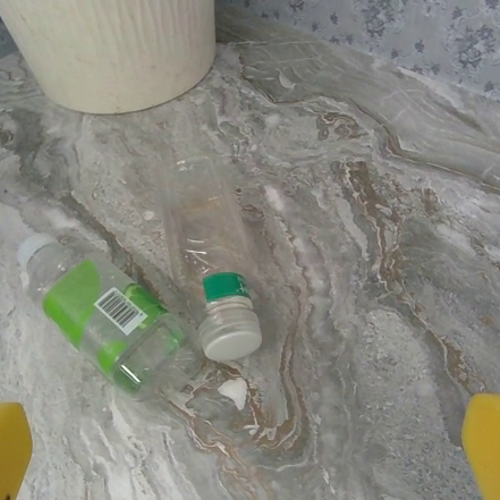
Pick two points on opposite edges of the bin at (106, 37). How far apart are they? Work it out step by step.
True span ≈ 20.9 cm
Edges: (17, 47), (214, 47)
Span in the image = 214 - 17 = 197 px
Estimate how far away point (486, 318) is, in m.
0.322
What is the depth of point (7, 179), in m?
0.437
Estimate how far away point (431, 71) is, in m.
0.517
